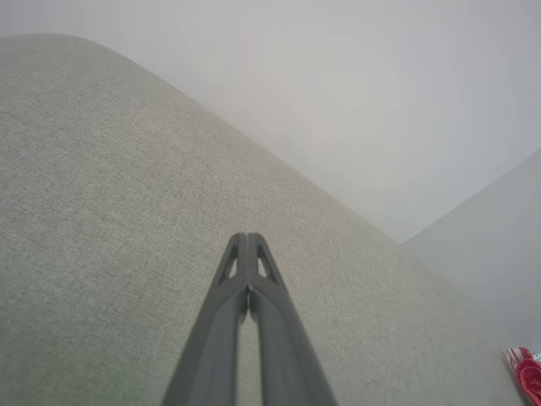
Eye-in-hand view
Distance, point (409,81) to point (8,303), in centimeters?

approx. 72.0 cm

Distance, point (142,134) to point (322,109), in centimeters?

approx. 47.1 cm

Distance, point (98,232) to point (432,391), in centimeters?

approx. 34.9 cm

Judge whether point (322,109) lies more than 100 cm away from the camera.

no

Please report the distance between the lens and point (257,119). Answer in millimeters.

approx. 676 mm

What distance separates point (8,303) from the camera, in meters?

approx. 0.135 m

